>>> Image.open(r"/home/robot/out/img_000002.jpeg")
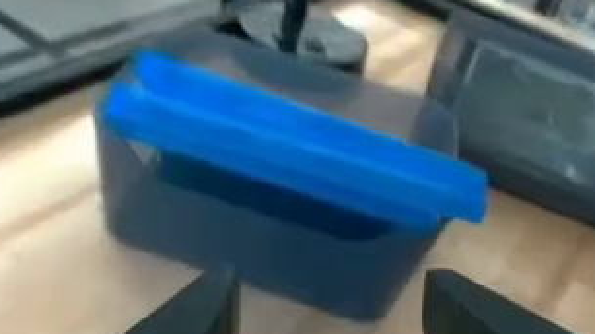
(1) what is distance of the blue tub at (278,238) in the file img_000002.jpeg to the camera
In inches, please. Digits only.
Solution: 13.0
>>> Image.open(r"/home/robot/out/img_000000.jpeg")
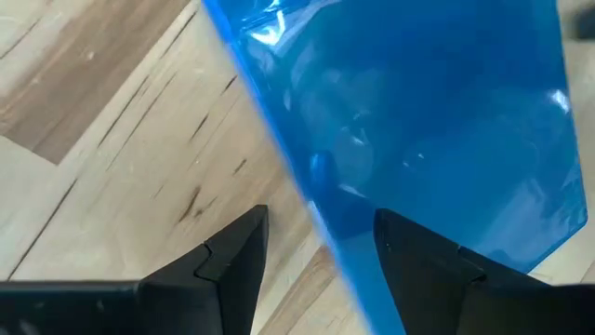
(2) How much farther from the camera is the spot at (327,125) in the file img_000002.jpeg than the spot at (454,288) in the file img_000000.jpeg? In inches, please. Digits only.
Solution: 10.0
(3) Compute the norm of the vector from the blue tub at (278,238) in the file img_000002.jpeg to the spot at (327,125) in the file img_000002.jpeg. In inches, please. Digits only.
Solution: 2.6
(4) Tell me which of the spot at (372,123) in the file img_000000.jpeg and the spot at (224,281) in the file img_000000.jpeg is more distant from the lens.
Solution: spot at (372,123) in the file img_000000.jpeg
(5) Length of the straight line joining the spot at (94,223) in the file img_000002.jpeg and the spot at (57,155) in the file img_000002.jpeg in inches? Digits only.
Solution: 2.8
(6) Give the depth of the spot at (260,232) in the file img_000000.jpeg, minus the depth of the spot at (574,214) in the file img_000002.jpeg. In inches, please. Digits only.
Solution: -15.9
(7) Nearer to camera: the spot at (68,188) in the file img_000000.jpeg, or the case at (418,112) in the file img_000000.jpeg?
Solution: spot at (68,188) in the file img_000000.jpeg
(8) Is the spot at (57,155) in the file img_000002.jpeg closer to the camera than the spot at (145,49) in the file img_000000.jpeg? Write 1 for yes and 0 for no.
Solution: 0
